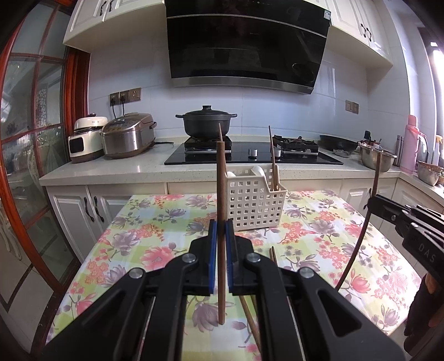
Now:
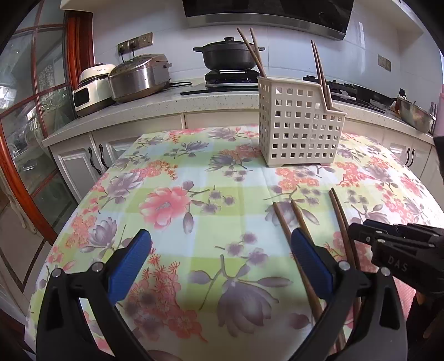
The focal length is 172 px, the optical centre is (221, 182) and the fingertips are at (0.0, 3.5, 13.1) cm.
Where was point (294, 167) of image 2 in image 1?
[247, 231]
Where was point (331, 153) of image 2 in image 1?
[277, 219]
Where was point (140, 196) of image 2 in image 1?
[139, 252]
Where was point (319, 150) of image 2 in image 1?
[266, 219]
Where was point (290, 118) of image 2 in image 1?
[241, 201]
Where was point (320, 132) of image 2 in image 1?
[265, 207]
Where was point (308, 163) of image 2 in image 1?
[258, 227]
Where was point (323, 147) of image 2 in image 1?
[269, 216]
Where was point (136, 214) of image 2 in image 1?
[139, 264]
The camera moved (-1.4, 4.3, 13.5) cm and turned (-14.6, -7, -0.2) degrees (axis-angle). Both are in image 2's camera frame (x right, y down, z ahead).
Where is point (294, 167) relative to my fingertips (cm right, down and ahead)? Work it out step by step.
In image 1: (247, 231)
Lens distortion: too large to triangulate
Estimated depth ≈ 28.4 cm
Right of the camera ≈ 13.0 cm
Down from the camera ≈ -2.7 cm
From the fingertips = (right, down, depth) − fingertips = (13.0, -2.7, 28.4) − (0.0, 3.5, 13.1) = (13.0, -6.2, 15.3) cm
Would closing now pinch that exact spot? no
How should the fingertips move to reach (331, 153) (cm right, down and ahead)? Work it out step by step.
In image 1: (277, 219)
Lens distortion: too large to triangulate
Estimated depth ≈ 27.1 cm
Right of the camera ≈ 20.7 cm
Down from the camera ≈ -5.4 cm
From the fingertips = (right, down, depth) − fingertips = (20.7, -5.4, 27.1) − (0.0, 3.5, 13.1) = (20.7, -8.9, 14.0) cm
Would closing now pinch that exact spot? no
